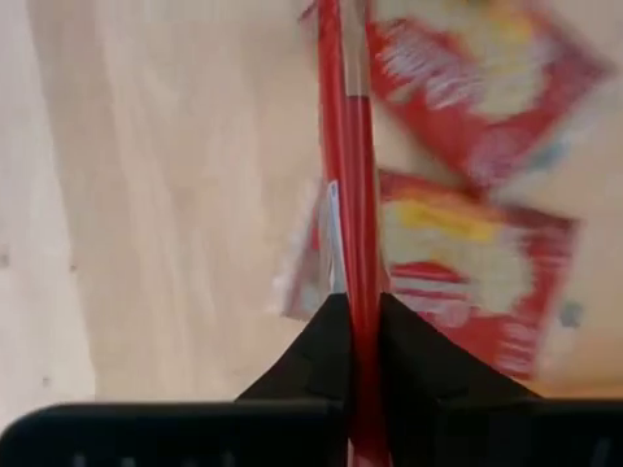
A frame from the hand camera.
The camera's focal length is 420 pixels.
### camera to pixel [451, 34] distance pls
The depth of pixel [451, 34] is 242 millimeters.

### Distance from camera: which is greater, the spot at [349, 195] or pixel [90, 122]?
For the spot at [349, 195] versus pixel [90, 122], the deeper object is pixel [90, 122].

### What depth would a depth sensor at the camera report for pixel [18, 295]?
The photo places pixel [18, 295] at a depth of 298 millimeters.

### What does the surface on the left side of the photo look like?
It is pale and looks like wood, with faint streaks and a few small dark spots.

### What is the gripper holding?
A thin packet, seen edge-on

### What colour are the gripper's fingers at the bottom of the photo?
Black

